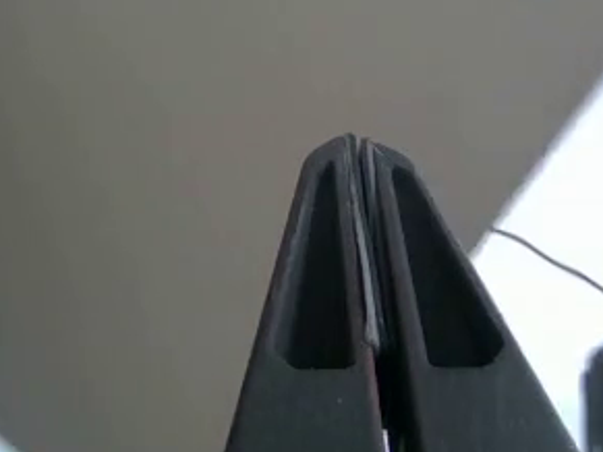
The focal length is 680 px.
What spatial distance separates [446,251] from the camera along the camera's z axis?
0.09 m

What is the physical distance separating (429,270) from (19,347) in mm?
563

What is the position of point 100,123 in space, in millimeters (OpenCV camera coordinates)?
(-127, -65, 425)

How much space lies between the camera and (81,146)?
443 mm

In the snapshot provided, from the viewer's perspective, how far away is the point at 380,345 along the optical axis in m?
0.09

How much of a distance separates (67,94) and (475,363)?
0.40m

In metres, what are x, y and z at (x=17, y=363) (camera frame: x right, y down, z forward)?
(-0.247, 0.120, 0.596)

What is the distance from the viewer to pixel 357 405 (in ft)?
0.25

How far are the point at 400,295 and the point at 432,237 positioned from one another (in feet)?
0.04

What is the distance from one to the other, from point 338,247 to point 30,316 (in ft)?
1.70

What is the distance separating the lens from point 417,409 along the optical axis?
0.244ft

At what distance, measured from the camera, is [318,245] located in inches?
3.80

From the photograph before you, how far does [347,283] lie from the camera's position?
91mm

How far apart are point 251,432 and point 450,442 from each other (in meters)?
0.02

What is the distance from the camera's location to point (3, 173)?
1.586 ft

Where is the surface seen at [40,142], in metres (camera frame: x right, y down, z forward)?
(-0.177, -0.057, 0.457)

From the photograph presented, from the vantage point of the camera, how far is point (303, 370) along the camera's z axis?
82 millimetres
